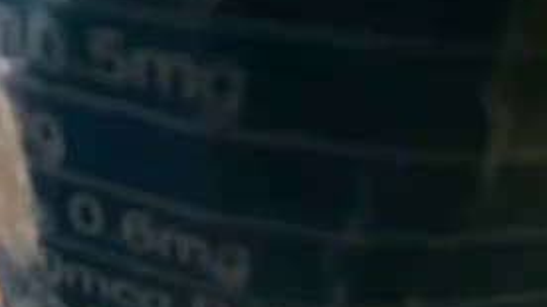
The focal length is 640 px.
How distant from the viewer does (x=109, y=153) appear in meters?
0.049

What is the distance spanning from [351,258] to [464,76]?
0.052 feet

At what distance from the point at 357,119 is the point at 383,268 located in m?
0.012

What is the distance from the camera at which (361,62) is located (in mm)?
45

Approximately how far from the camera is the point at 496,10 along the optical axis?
44 millimetres

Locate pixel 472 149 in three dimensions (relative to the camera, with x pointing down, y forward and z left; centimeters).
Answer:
(0.0, 4.8, -1.4)

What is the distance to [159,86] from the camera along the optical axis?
4.6cm

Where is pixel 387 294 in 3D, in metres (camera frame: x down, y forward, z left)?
(0.011, 0.052, -0.009)

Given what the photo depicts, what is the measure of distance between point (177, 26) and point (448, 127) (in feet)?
0.066

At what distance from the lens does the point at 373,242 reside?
0.050 metres

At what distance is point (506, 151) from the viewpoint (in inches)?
1.89

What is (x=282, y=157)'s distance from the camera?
48mm

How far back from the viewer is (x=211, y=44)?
0.045 metres

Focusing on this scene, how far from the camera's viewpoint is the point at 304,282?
5.2 centimetres

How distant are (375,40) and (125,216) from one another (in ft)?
0.077

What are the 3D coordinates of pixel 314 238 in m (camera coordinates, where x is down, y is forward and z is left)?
(0.007, 0.050, -0.003)

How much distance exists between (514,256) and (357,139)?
0.016 metres

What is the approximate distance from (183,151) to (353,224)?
0.014 metres
